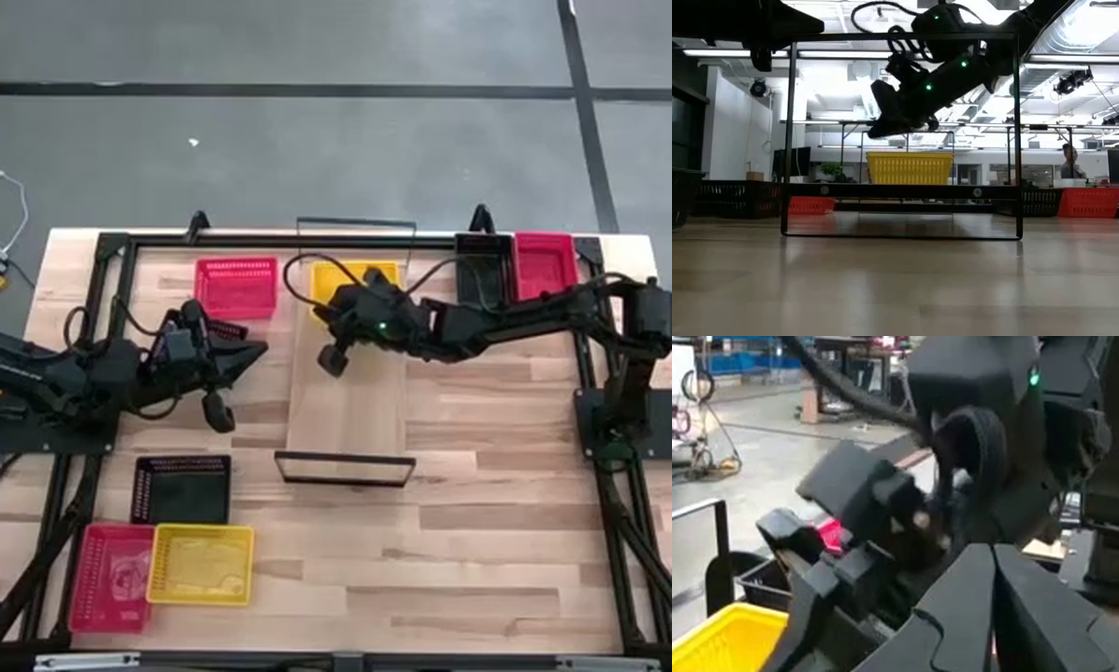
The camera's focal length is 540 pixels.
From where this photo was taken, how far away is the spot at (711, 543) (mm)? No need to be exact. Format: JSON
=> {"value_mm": 2709}
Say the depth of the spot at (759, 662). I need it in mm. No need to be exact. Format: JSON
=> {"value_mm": 415}
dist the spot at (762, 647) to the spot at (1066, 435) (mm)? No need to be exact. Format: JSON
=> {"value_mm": 266}
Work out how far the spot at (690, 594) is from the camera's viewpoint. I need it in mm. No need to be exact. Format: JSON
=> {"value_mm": 2252}
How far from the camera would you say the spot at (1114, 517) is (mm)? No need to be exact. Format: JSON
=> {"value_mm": 609}
